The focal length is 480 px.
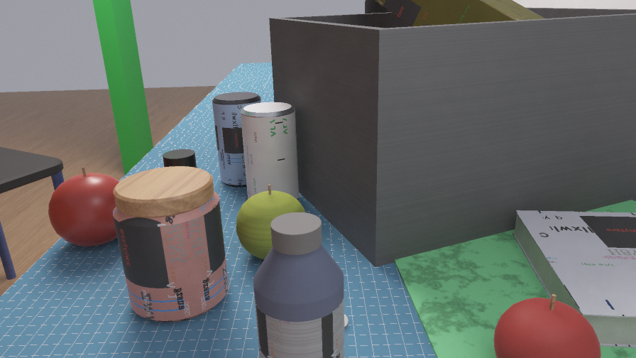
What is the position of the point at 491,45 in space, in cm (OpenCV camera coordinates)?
(15.7, -12.0, 43.5)

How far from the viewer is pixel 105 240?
0.507 m

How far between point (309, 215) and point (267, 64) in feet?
5.420

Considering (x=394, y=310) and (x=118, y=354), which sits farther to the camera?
(x=394, y=310)

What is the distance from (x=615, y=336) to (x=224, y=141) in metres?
0.482

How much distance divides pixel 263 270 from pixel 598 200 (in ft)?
1.500

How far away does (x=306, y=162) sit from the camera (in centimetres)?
60.2

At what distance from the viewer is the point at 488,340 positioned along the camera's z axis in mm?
360

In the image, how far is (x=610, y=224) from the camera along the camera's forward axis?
472 millimetres

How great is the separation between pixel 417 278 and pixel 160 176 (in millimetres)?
244

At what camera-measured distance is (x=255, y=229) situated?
0.451 metres

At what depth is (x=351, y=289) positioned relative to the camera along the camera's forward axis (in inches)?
17.01

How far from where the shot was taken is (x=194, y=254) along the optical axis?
376 mm

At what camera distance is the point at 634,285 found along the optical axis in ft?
1.229

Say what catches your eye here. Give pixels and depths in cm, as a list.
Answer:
- can (270,148): 56.8 cm
- bottle (299,293): 27.3 cm
- jar (171,242): 36.4 cm

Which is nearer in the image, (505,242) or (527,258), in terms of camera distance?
(527,258)

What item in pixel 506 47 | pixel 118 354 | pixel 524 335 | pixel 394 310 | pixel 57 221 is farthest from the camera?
pixel 57 221

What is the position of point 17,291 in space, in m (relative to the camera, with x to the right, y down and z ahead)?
(-0.277, 0.104, 0.444)
